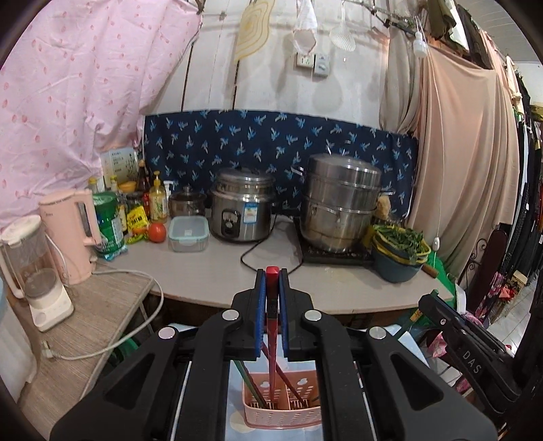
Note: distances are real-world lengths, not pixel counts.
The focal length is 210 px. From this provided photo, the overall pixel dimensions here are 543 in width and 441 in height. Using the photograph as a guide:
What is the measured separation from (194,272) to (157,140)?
0.746m

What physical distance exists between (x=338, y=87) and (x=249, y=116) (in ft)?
1.700

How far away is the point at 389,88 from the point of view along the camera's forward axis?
2.810 feet

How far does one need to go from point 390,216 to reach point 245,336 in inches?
40.28

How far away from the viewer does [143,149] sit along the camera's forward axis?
919 millimetres

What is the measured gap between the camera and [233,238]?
762mm

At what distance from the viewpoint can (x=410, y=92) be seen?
770 mm

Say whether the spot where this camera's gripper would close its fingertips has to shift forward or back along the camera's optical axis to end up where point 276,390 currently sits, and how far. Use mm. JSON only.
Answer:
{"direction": "forward", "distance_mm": 127}

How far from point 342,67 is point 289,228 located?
933mm

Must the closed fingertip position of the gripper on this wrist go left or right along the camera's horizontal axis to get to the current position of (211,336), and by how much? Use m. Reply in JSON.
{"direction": "left", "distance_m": 0.021}

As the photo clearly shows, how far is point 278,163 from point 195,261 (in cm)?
58.0

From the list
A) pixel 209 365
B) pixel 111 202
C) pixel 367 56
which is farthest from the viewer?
pixel 367 56

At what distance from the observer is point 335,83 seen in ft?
2.986

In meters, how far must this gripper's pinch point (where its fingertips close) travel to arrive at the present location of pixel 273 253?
0.634

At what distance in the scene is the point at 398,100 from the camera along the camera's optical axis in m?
0.836

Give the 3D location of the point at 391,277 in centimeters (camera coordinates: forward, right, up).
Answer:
(63.9, 42.6, -20.6)

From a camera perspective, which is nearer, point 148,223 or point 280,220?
point 148,223

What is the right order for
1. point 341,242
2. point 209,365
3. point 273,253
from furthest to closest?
1. point 273,253
2. point 341,242
3. point 209,365

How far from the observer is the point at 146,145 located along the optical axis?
2.985 ft

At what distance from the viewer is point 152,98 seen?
797 mm

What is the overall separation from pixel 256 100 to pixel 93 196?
2.835 ft

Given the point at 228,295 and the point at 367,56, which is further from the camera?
the point at 367,56

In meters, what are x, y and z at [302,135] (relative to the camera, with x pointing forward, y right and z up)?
(0.904, 0.140, 0.391)

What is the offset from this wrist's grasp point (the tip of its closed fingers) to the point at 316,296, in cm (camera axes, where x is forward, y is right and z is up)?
(43.5, 12.8, -18.5)

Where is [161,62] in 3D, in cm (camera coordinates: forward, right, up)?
(69.2, -54.5, 77.4)

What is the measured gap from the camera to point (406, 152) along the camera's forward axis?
2.921 feet

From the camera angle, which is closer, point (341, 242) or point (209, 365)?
point (209, 365)
